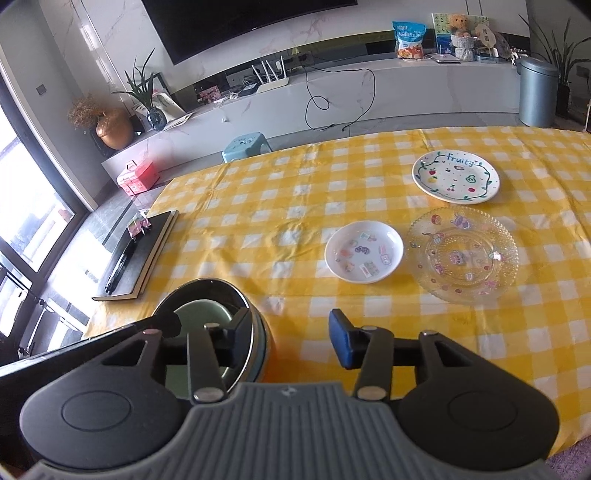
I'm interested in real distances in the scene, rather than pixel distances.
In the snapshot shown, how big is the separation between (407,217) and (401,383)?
217mm

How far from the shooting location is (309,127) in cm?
147.0

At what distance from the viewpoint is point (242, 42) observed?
1311mm

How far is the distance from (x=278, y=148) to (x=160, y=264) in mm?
1157

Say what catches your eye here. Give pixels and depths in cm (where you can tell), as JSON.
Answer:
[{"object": "small white sticker plate", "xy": [364, 252], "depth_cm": 33.0}, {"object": "clear glass plate", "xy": [463, 254]}]

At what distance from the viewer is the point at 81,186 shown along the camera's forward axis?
183.0 centimetres

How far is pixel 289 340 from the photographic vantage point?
28.6 centimetres

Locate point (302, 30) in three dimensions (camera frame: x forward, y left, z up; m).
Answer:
(1.225, -0.066, 1.256)

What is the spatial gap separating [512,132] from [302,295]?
535 mm

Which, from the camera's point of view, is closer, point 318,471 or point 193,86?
point 318,471

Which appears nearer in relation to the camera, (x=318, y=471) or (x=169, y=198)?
(x=318, y=471)

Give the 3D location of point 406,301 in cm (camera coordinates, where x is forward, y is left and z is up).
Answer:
(27.3, -12.2, -5.5)

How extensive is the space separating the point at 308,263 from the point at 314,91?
1.29 meters

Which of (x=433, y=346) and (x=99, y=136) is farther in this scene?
(x=99, y=136)

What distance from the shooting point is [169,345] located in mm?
83

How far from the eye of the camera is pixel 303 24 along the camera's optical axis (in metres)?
1.19

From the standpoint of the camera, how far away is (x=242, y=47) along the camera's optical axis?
1.34m

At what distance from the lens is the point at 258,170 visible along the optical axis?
1.802ft
